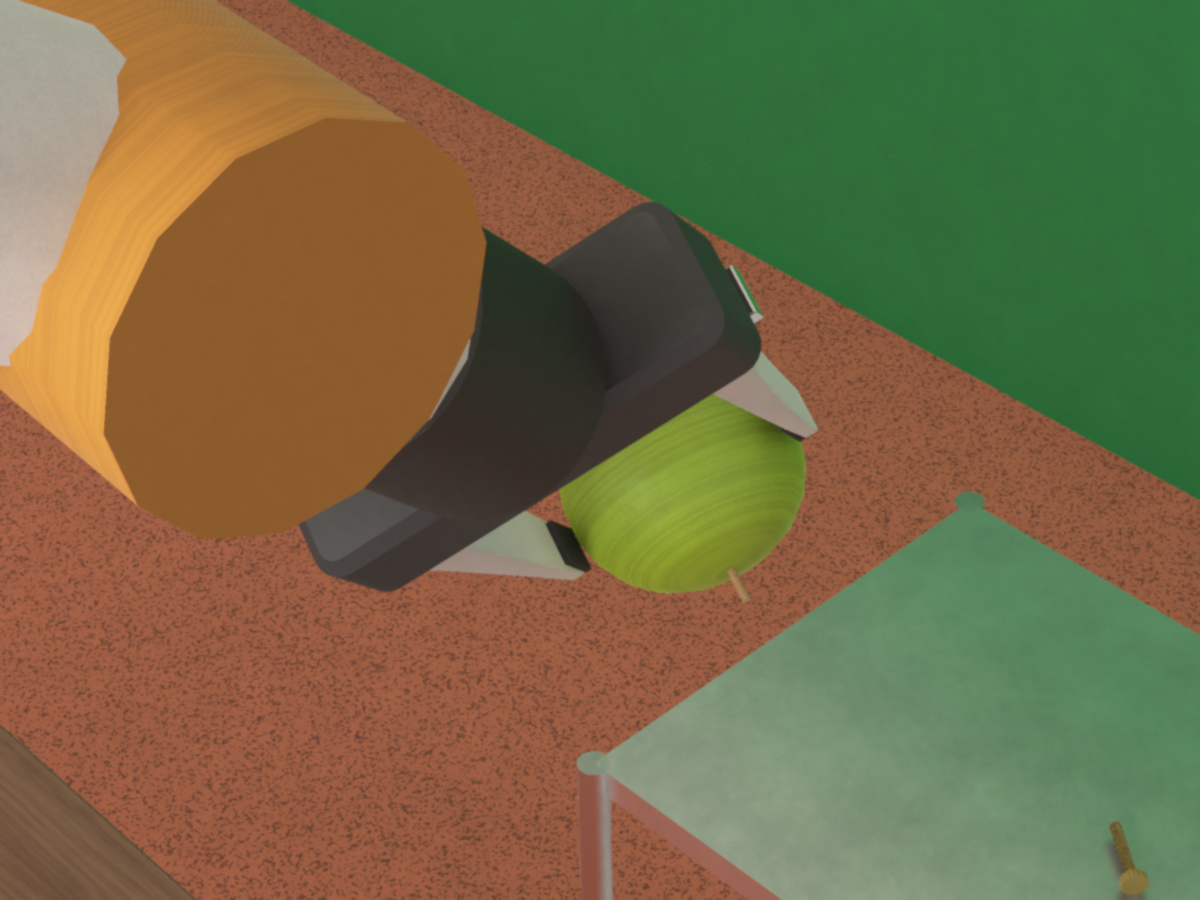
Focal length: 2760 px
Which is closer: the surface at (x=191, y=242), the surface at (x=519, y=619)?
Answer: the surface at (x=191, y=242)
Which is closer: the surface at (x=661, y=330), the surface at (x=1064, y=474)?
Answer: the surface at (x=661, y=330)
Quick check: how far is the surface at (x=191, y=242) from the surface at (x=1090, y=336)?
Answer: 2.39 meters
How far into the scene is the surface at (x=486, y=588), counting from the camera?
Answer: 2.67 meters
Compute the depth of the surface at (x=1090, y=336) in camera coordinates.
Answer: 2.77 meters
For this image, determine the depth of the surface at (x=606, y=583).
Answer: 2.68 meters
Not the pixel distance, the real one: how far is the surface at (x=486, y=588) from the surface at (x=1064, y=474)?
Answer: 0.60 meters
